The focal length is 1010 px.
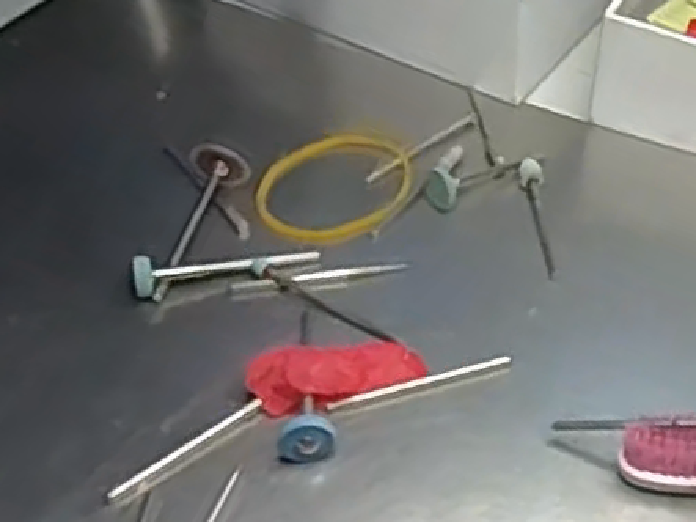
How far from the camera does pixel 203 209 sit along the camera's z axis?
11.64 inches

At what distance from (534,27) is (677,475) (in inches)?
6.27

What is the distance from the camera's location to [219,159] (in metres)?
0.299

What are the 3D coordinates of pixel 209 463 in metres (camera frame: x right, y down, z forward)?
(-0.027, 0.043, 0.242)

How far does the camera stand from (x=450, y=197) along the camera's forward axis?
0.291 meters

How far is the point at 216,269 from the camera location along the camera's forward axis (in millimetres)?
281

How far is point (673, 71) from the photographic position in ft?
0.968

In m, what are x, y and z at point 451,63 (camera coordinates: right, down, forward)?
(0.035, -0.066, 0.341)

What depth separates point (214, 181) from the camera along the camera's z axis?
0.982 feet

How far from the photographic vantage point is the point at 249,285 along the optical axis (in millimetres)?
278

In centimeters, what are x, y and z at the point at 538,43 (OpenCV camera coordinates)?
(6.1, -7.0, 32.3)

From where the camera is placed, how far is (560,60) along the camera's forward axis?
0.334 meters

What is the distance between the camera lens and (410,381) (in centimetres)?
25.0
